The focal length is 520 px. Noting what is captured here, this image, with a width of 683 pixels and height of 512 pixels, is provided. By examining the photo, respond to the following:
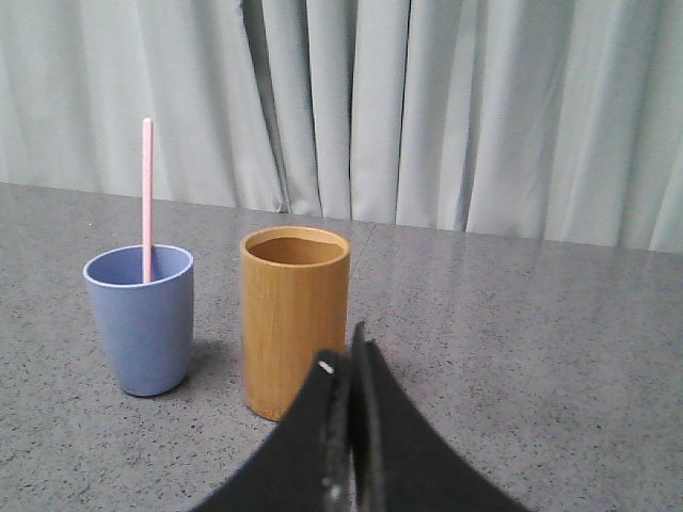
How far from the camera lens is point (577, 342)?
518mm

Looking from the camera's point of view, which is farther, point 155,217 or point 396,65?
point 155,217

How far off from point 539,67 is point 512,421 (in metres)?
0.498

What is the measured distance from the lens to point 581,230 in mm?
763

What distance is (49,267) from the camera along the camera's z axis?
2.072 ft

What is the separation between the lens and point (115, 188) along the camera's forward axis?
35.80 inches

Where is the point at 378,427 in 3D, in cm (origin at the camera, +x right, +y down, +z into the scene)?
(0.6, 2.8, 8.0)

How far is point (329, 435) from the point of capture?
7.9 cm

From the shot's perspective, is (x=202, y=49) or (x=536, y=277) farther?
(x=202, y=49)

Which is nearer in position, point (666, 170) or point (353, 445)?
point (353, 445)

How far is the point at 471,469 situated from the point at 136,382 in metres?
0.391

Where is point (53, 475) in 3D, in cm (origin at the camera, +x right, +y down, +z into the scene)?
(-18.5, 15.1, 34.5)

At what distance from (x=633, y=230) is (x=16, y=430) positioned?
2.514 feet

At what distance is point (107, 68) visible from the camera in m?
0.835

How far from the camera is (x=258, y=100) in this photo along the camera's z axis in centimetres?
78.4

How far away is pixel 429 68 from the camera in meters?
0.721

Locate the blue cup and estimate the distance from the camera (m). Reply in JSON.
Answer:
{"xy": [140, 319], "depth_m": 0.382}

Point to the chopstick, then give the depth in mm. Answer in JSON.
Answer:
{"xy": [147, 196], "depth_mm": 437}

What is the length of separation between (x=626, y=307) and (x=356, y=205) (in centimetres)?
39.8
